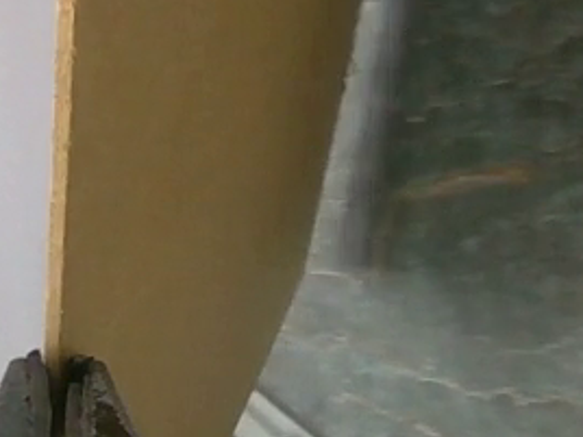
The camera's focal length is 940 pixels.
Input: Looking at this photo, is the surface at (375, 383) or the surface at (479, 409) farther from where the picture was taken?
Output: the surface at (375, 383)
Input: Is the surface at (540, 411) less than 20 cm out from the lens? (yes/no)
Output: no
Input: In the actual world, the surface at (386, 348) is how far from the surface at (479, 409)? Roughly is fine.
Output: 6 cm
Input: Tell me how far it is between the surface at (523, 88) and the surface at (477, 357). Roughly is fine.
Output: 11 cm
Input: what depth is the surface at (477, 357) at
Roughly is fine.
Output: 39 cm
